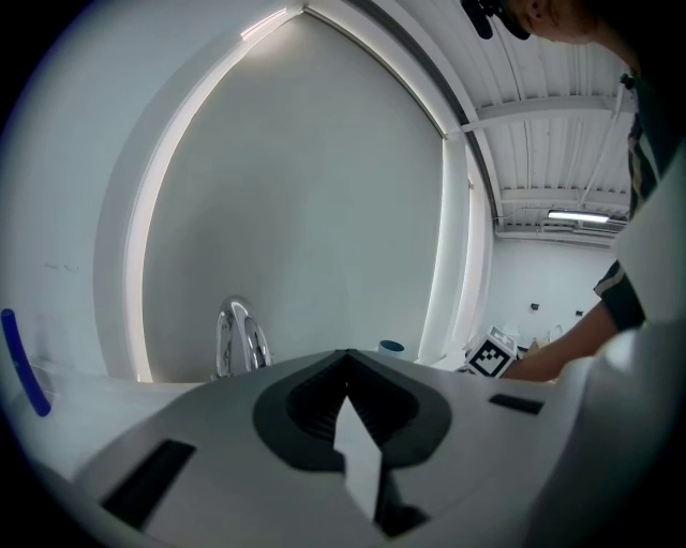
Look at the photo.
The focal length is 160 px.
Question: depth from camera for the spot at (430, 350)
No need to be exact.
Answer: That's 1.08 metres.

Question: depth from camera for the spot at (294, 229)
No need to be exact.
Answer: That's 0.45 metres.

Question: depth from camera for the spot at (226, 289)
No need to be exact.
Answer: That's 0.36 metres.

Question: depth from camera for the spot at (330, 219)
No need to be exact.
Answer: That's 0.53 metres.

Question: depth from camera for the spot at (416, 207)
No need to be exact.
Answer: That's 0.85 metres.

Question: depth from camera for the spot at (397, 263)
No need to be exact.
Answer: That's 0.79 metres.

